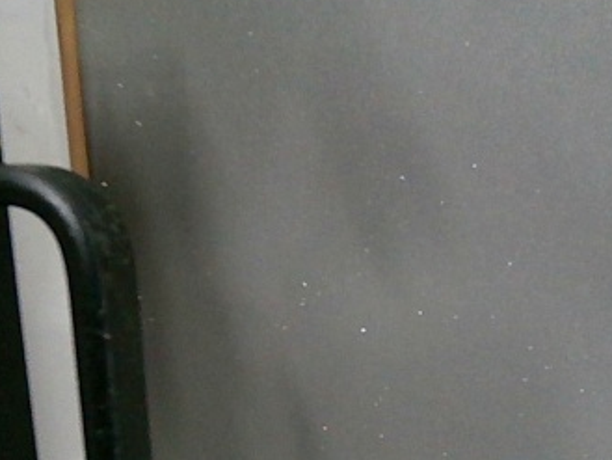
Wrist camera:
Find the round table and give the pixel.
I don't see a round table.
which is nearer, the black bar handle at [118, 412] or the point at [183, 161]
The black bar handle at [118, 412] and the point at [183, 161] differ in depth, and the closer of them is the black bar handle at [118, 412].
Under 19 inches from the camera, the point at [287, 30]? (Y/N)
Y
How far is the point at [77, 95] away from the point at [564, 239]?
The point at [77, 95] and the point at [564, 239] are 7.7 inches apart.
